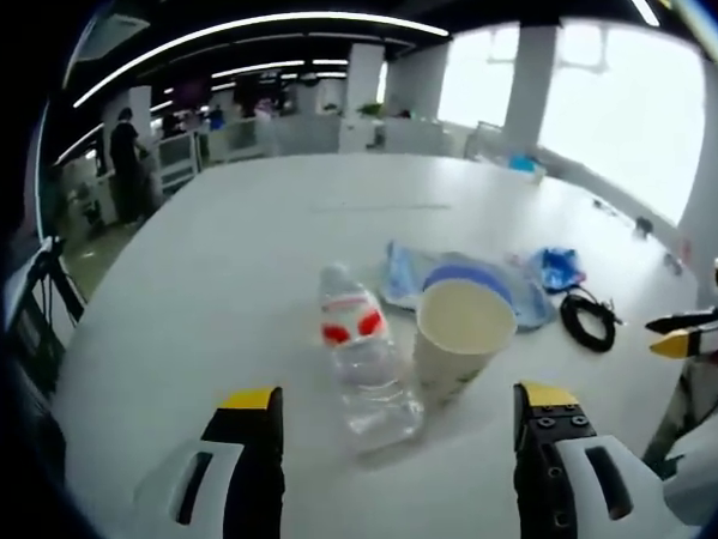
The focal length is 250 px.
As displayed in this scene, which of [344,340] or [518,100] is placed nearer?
[344,340]

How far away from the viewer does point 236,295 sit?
11.04 inches

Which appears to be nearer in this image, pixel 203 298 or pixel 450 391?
pixel 450 391

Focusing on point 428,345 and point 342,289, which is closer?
point 428,345

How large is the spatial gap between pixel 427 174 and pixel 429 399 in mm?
723

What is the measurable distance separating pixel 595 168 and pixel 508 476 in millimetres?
2606

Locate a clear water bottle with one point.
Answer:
(362,367)

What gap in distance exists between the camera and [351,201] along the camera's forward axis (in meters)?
0.515

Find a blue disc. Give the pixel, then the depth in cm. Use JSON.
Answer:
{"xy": [463, 272], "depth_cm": 30.5}

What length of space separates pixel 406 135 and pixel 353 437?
167.8 cm

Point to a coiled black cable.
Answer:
(590, 320)

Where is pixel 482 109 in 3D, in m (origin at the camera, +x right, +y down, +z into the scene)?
(1.632, -2.284, 2.746)

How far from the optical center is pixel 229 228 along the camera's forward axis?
42.0 cm

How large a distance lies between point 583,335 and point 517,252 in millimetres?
204

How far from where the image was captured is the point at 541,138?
1.927 m

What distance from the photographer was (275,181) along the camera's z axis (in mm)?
646

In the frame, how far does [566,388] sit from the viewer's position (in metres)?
0.171

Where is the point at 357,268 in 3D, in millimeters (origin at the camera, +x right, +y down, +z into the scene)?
(-1, -1, 327)

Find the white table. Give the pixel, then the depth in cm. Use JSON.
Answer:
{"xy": [223, 249], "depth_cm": 36.3}

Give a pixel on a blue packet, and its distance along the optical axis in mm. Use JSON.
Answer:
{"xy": [559, 268], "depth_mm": 326}

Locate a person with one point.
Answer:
(124, 147)

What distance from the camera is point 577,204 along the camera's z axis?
0.779m

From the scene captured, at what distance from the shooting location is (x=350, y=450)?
14.9 cm
